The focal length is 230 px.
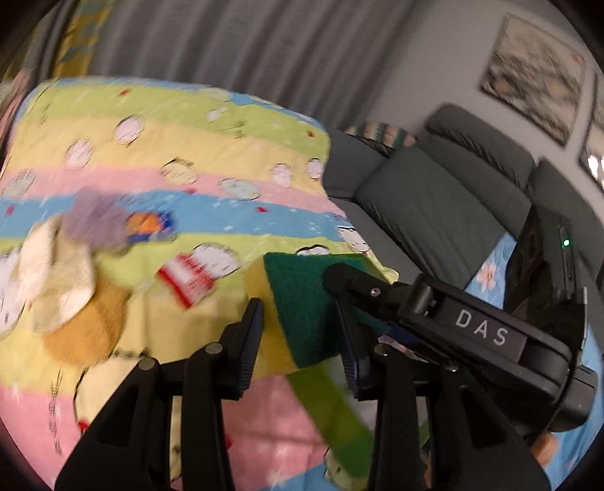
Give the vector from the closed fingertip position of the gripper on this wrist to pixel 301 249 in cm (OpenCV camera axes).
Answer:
(-0.2, -3.1, 31.5)

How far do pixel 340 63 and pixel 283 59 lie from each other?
13.80 inches

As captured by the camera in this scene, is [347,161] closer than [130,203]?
No

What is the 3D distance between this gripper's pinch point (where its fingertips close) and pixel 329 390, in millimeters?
103

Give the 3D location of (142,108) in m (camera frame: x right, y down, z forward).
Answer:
(-0.382, -0.332, 0.376)

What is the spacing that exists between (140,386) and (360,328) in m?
0.085

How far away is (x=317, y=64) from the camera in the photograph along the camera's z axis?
913 millimetres

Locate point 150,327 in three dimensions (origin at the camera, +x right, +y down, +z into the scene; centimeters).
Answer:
(-16.9, 8.9, 20.7)

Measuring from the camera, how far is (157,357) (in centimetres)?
18.7

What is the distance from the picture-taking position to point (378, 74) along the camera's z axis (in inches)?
42.50

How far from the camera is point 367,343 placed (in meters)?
0.079

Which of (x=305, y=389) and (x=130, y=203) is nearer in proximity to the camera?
(x=305, y=389)

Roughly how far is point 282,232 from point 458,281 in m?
0.563

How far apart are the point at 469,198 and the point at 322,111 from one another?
0.897 m

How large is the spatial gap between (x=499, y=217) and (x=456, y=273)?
12.83 inches

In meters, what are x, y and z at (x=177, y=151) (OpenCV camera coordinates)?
(-0.307, -0.238, 0.475)

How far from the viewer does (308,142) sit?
26.66 inches

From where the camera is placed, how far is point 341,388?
168 mm

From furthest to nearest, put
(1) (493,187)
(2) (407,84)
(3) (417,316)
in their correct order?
(2) (407,84) → (1) (493,187) → (3) (417,316)

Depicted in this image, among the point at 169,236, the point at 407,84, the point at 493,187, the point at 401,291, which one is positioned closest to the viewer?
the point at 401,291

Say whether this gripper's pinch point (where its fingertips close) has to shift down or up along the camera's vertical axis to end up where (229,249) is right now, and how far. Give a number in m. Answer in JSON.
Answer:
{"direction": "up", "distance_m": 0.033}

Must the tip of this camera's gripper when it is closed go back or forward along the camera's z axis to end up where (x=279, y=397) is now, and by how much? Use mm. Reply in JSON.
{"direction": "forward", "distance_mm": 80}

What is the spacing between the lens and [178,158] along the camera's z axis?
0.482 m

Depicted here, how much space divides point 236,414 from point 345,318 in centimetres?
17.7

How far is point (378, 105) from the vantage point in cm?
123.8

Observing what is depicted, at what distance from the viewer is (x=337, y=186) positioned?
33.81 inches

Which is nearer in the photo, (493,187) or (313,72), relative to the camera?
(493,187)
